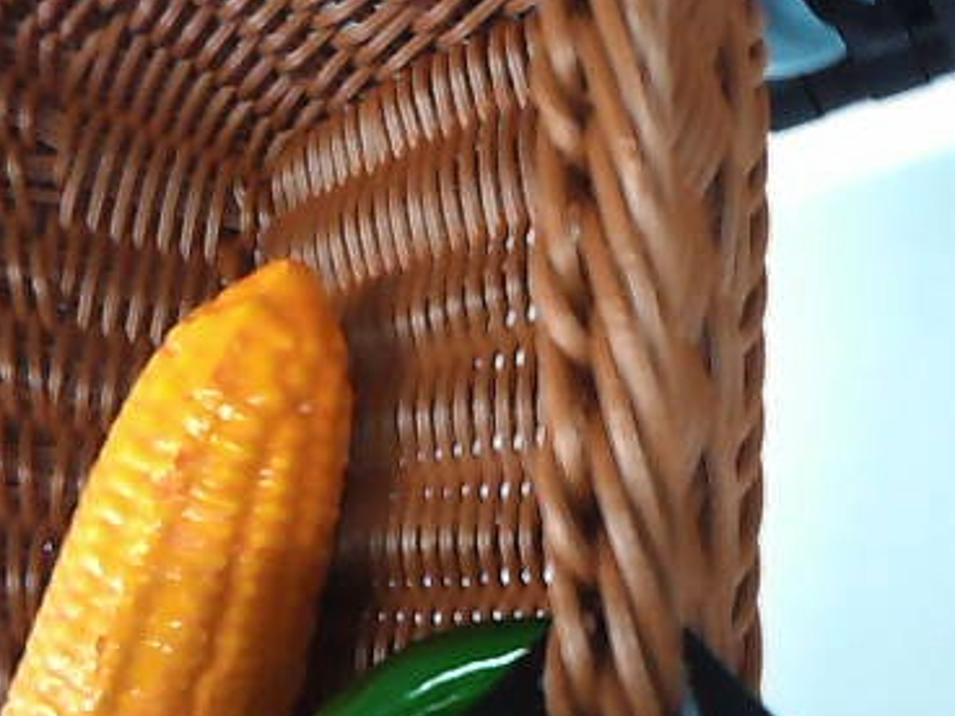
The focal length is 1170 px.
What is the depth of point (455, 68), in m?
0.229
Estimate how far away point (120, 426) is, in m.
0.211
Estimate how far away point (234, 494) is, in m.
0.205
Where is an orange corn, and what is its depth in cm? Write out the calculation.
Pixel: (162, 668)
Endpoints: (63, 552), (306, 641)
Size in pixels = sqrt((306 - 63)^2 + (641 - 552)^2) = 259 px
True size: about 4.5 cm
Distance = focal length * true size / size in pixels = 1170 * 4.5 / 259 = 20.3 cm
